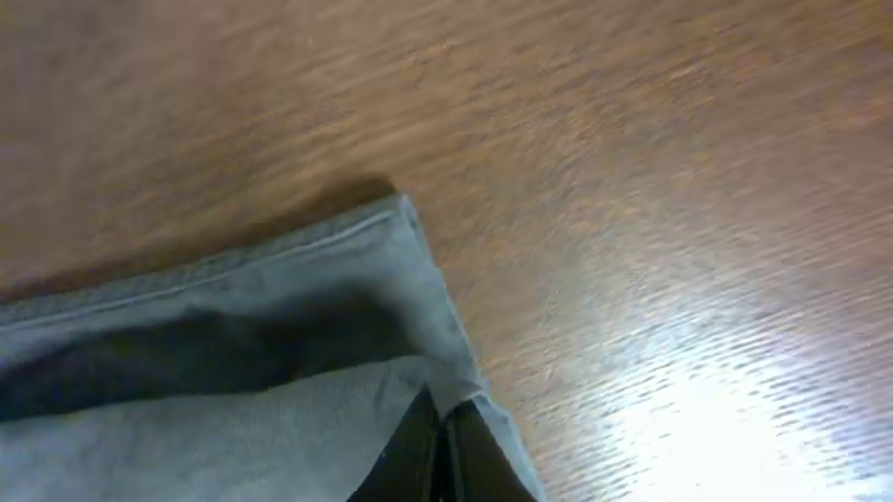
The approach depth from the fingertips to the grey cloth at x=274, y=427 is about 3.6 cm.
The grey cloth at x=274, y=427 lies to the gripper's left.
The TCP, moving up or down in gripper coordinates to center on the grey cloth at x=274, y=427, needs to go 4.1 cm down.
